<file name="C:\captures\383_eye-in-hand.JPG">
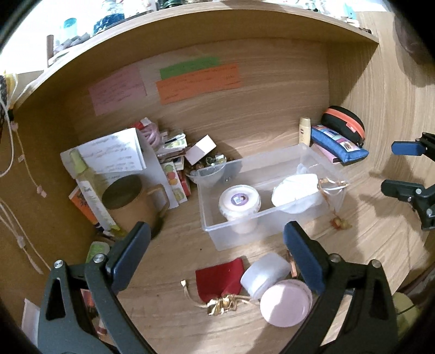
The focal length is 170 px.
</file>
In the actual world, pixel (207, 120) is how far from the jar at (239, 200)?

around 240mm

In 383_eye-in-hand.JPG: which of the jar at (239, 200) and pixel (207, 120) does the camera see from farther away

pixel (207, 120)

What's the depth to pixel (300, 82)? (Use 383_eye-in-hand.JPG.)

around 396mm

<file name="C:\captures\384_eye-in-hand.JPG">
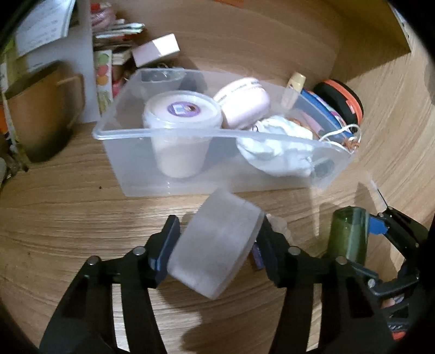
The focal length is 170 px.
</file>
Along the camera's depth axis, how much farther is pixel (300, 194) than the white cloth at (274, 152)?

around 60mm

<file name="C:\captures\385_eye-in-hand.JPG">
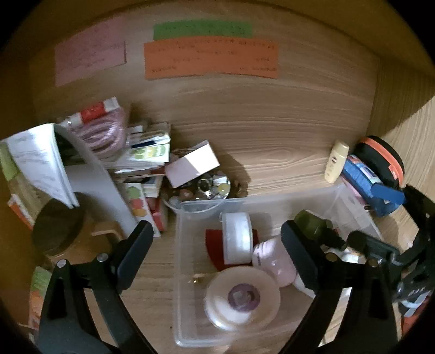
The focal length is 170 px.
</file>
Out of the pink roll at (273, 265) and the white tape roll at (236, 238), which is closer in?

the pink roll

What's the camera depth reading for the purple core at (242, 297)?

around 118mm

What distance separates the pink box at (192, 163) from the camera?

around 219mm

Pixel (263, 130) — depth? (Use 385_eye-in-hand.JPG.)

around 286mm

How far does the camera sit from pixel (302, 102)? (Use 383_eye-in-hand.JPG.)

around 431mm

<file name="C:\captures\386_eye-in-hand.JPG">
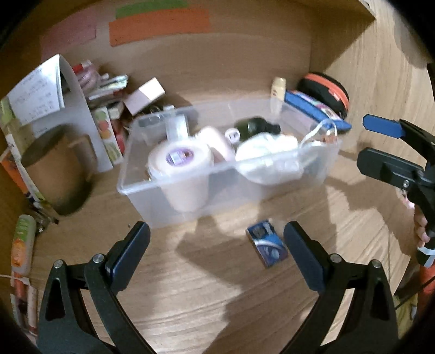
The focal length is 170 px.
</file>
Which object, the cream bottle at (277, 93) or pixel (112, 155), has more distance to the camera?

the cream bottle at (277, 93)

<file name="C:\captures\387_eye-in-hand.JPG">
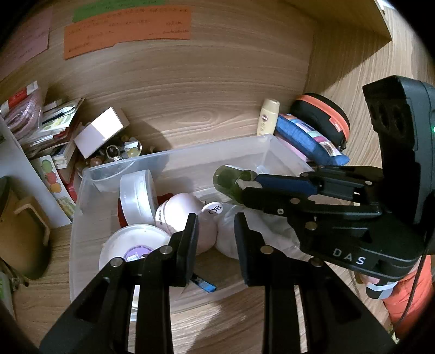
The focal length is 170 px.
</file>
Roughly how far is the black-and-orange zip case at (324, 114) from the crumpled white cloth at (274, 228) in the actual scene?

around 283mm

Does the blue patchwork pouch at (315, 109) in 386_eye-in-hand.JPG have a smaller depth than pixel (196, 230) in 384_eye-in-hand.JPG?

no

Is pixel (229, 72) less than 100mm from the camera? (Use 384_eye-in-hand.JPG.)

no

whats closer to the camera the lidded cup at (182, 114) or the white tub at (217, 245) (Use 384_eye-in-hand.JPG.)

the white tub

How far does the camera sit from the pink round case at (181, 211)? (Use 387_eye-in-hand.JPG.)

around 137mm

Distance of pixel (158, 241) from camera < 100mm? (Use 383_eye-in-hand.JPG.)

no

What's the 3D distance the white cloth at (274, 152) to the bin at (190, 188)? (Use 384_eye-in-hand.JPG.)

around 79mm

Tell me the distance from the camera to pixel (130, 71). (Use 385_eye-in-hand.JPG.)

around 187mm

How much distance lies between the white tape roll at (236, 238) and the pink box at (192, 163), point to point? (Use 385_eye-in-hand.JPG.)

around 111mm

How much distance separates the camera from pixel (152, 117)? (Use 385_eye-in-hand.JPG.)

around 238mm

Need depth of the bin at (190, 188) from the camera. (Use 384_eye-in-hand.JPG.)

around 148mm

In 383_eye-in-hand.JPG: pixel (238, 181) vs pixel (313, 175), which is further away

pixel (238, 181)

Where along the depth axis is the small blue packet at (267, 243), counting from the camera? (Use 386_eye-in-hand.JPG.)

around 155mm

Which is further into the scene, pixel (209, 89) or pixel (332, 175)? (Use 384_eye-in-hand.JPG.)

pixel (209, 89)

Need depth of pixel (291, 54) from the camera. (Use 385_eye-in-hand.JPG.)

around 204mm

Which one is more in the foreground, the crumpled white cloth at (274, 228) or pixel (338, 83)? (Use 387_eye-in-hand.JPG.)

the crumpled white cloth at (274, 228)

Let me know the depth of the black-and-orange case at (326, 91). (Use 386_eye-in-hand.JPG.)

around 302mm

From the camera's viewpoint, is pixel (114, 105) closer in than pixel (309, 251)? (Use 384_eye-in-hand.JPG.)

yes

